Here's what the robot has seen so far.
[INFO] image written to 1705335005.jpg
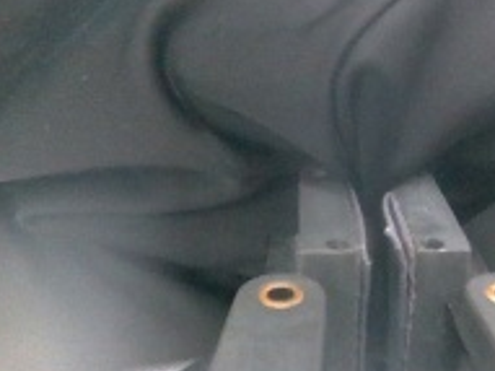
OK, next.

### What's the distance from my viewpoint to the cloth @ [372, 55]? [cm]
10

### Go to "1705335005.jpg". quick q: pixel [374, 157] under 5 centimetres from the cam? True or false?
False.

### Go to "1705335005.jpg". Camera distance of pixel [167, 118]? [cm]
12

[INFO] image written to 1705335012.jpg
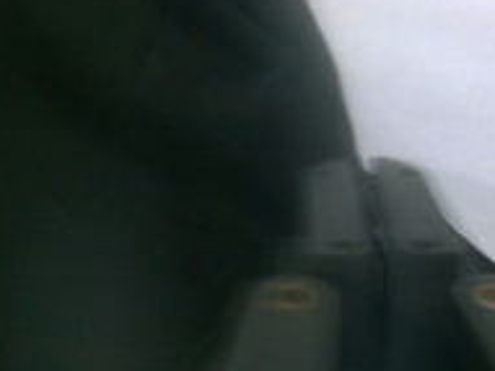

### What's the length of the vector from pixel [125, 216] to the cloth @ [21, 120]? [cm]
4

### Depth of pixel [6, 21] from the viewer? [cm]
17

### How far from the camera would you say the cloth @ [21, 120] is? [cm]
16

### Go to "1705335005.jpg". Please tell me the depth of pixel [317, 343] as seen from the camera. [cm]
6

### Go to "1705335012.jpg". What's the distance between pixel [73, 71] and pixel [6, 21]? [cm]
3

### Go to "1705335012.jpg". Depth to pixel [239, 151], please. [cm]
14

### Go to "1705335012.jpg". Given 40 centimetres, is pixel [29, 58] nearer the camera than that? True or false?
True.

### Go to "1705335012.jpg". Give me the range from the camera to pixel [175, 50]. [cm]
16

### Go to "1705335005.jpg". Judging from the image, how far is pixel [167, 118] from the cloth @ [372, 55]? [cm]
5

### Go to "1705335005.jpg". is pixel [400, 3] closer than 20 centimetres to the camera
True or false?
True.

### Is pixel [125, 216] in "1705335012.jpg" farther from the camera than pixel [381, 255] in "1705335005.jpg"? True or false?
True.

